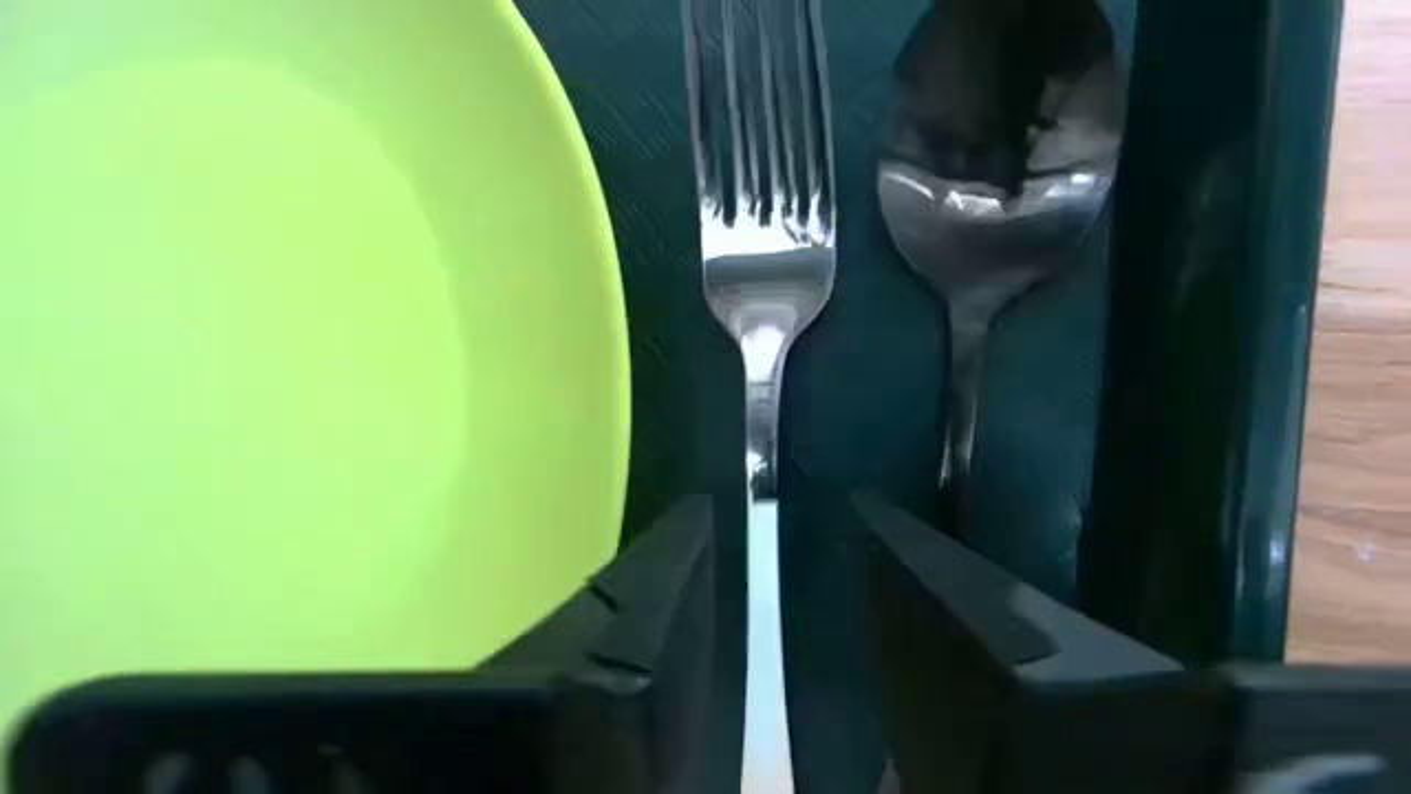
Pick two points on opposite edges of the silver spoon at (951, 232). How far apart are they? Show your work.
True size: about 3.2 cm
Endpoints: (877, 193), (1043, 280)
Size in pixels = sqrt((1043 - 877)^2 + (280 - 193)^2) = 187 px
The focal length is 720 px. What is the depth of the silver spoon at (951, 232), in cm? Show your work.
Depth = focal length * true size / size in pixels = 720 * 3.2 / 187 = 12.3 cm
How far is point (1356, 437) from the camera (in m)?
0.113
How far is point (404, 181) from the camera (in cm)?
14.7
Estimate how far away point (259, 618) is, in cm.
15.1
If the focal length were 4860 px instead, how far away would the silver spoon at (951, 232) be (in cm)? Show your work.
Depth = focal length * true size / size in pixels = 4860 * 3.2 / 187 = 83.2 cm
